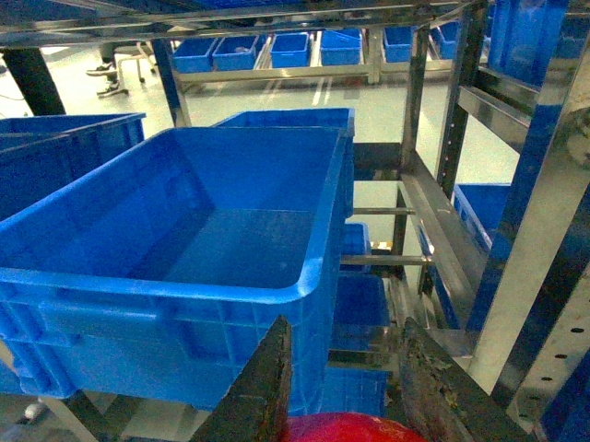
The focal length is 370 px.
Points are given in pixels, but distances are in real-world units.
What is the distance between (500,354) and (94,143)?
0.942m

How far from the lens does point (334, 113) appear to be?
100.7 cm

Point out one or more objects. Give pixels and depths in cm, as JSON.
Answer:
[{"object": "shelf", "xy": [525, 267], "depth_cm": 32.1}]

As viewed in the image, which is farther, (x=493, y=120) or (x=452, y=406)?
(x=493, y=120)

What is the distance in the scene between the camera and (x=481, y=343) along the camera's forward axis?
1.279 feet

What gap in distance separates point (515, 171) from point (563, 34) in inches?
4.02

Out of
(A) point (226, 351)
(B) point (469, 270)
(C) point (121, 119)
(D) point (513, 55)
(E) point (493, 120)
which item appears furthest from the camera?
(C) point (121, 119)

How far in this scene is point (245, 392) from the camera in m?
0.071

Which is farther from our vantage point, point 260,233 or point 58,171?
point 58,171

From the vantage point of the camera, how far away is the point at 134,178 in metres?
0.551

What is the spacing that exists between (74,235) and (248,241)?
0.260m

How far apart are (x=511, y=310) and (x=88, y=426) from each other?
75.0 cm

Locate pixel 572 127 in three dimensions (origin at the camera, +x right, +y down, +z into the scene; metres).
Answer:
(0.185, -0.071, 0.248)

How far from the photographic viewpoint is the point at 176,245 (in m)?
0.618

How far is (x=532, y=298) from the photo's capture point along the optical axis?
1.125ft

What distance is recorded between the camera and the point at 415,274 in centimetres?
133.8

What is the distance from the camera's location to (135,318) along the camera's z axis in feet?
0.866

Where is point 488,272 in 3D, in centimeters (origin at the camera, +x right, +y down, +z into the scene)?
(18.6, 4.0, 36.3)
